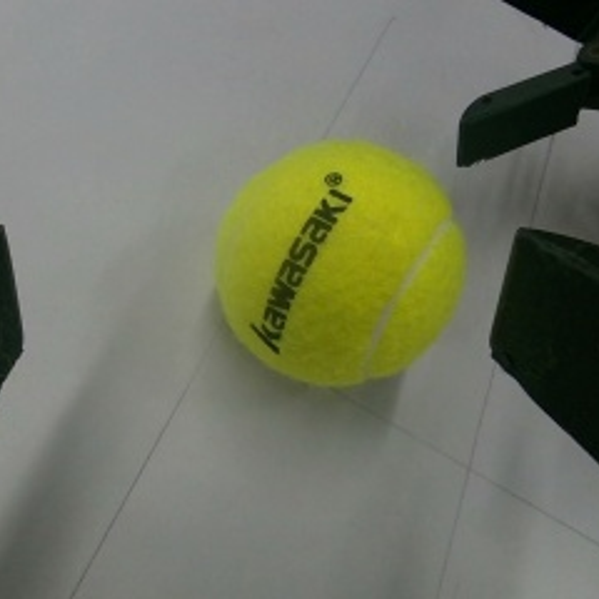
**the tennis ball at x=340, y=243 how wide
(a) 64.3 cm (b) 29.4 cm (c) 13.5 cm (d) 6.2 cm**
(d)

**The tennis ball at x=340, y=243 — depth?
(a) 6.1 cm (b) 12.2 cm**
(b)

